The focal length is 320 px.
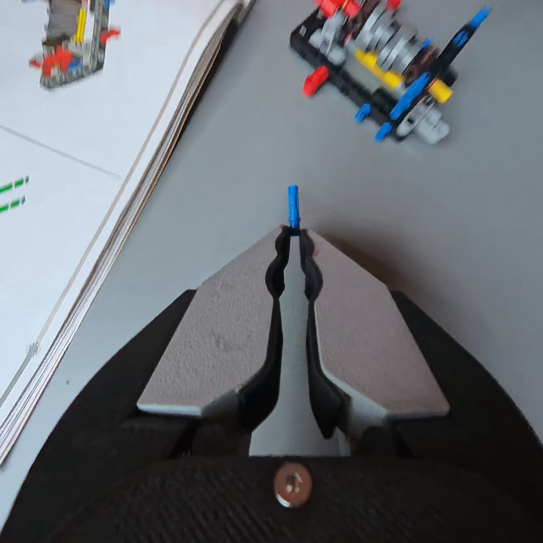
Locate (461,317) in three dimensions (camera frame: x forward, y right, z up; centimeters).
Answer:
(16.7, 10.5, -2.5)

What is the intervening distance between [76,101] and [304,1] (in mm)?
145

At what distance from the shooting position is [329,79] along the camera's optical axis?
180 mm

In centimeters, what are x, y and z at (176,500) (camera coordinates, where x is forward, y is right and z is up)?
(5.1, -1.4, -3.4)

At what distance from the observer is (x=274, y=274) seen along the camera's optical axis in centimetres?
10.4

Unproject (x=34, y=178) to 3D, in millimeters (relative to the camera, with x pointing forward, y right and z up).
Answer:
(167, -115, 46)

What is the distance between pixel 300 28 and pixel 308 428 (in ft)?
0.706

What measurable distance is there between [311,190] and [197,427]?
0.139 m

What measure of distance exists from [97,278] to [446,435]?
0.524 feet

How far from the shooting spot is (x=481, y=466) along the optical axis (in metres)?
0.054

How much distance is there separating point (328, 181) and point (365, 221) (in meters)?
0.031

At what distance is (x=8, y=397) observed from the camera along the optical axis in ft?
0.506

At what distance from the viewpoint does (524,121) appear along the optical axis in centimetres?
18.5

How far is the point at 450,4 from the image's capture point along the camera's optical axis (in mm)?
194

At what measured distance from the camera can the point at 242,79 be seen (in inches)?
7.20

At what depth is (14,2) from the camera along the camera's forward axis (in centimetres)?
17.6

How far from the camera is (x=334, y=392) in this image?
2.71 inches
